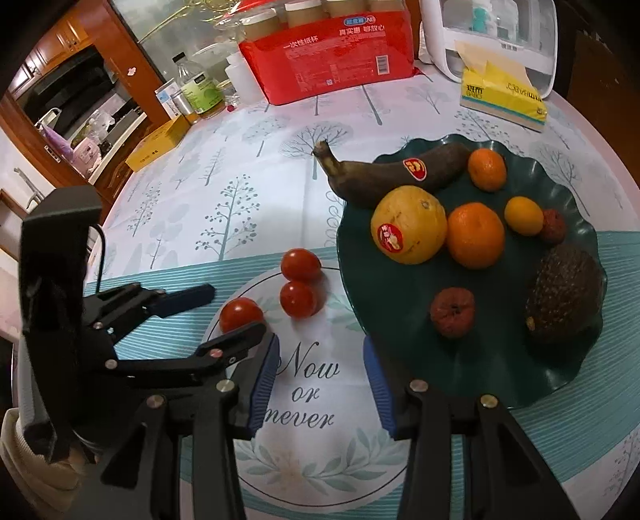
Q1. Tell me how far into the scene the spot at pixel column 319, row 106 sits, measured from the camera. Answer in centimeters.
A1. 32.6

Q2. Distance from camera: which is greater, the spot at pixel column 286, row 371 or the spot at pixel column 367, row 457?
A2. spot at pixel column 286, row 371

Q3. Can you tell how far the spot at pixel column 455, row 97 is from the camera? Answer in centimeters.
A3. 26.5

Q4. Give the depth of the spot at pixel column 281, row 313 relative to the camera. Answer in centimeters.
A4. 19.1

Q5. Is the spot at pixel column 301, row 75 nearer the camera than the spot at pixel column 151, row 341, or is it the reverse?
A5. spot at pixel column 151, row 341

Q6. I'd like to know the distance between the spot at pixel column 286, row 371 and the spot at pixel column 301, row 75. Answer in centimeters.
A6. 42.4

